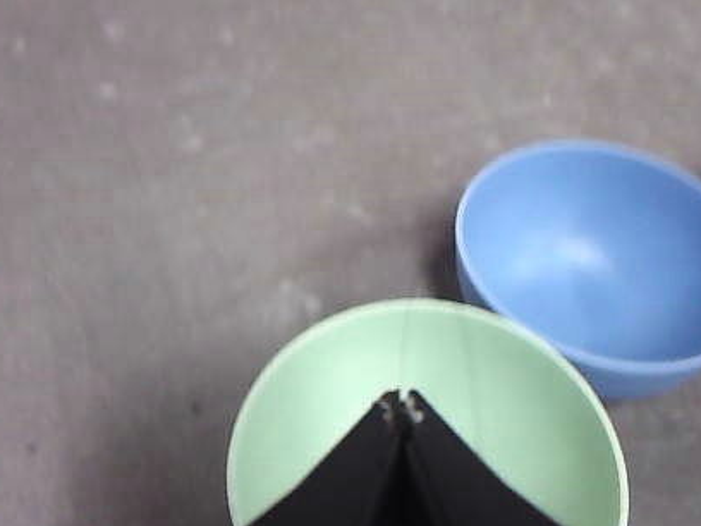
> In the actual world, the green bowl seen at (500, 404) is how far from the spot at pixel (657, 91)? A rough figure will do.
Looks like 34 cm.
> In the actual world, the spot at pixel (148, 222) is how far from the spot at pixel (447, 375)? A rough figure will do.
Looks like 21 cm.
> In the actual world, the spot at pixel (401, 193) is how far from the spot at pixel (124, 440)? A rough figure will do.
Looks like 22 cm.
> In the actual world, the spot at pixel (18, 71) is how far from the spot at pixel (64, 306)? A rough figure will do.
Looks like 22 cm.
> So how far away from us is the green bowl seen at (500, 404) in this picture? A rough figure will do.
About 34 cm.
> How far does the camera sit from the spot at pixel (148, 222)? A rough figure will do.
Roughly 47 cm from the viewpoint.
